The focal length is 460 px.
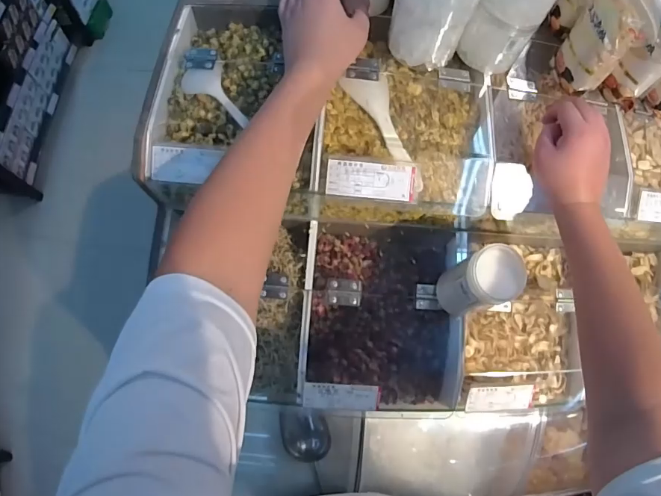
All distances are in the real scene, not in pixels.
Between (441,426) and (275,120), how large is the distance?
2.165 ft

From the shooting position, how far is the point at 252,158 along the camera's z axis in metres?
0.378

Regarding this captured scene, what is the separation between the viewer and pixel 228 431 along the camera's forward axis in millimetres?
285

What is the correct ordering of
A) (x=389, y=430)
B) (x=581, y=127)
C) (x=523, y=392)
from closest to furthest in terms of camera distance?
(x=581, y=127) → (x=523, y=392) → (x=389, y=430)

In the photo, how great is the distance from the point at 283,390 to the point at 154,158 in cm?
34.9

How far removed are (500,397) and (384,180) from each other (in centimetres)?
32.3

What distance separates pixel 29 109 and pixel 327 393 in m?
1.703

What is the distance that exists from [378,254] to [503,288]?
0.678 feet

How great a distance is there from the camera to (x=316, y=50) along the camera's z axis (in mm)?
431

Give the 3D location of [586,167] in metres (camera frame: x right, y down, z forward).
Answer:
(0.274, -0.081, 0.433)

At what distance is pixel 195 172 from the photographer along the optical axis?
0.480 meters

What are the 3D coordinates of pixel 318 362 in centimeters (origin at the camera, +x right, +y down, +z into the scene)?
(-1.7, 15.1, 59.1)

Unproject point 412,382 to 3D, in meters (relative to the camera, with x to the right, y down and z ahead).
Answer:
(0.109, 0.184, 0.599)

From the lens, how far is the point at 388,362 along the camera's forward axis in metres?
0.591

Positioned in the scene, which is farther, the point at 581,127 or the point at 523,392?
the point at 523,392

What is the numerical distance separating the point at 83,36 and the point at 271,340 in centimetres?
194.4

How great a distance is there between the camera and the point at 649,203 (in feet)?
1.605

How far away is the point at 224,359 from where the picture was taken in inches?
11.74

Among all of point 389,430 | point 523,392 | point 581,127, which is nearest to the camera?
point 581,127

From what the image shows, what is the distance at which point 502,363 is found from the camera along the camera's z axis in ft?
1.957

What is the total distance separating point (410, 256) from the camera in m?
0.639

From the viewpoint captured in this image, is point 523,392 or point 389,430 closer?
point 523,392
